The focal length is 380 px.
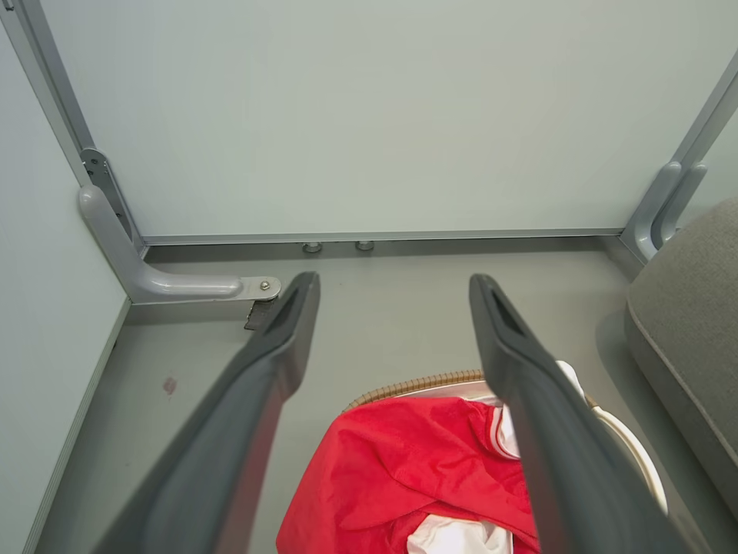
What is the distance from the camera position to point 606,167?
647 mm

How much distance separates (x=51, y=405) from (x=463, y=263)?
2.160ft

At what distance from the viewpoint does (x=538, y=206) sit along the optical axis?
0.692 metres

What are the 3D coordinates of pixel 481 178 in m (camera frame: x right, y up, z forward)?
(0.195, 0.169, 0.632)

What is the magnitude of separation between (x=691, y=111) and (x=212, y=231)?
837 millimetres

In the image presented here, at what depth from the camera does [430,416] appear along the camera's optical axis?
388 millimetres

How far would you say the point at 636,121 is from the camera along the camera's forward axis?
1.934 feet

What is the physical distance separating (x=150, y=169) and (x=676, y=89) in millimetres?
824

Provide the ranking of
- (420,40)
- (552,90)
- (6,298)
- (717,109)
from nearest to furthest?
(6,298)
(420,40)
(552,90)
(717,109)

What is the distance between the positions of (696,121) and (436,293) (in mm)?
543

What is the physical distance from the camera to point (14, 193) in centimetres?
33.4

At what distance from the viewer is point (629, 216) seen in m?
0.742

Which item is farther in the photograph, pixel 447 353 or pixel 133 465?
pixel 447 353

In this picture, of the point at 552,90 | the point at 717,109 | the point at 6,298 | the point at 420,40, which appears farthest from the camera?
the point at 717,109

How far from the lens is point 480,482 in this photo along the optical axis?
38.2 centimetres

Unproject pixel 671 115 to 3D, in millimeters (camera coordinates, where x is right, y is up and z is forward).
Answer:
(510, 273, 588)

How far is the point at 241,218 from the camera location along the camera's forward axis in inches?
24.80

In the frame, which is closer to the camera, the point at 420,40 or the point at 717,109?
the point at 420,40

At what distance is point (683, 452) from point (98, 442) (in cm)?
79.6

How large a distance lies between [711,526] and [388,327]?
0.505 meters

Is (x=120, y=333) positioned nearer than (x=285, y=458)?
No

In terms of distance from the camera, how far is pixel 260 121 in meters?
0.518

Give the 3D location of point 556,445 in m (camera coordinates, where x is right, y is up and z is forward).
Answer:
(0.032, -0.029, 0.063)
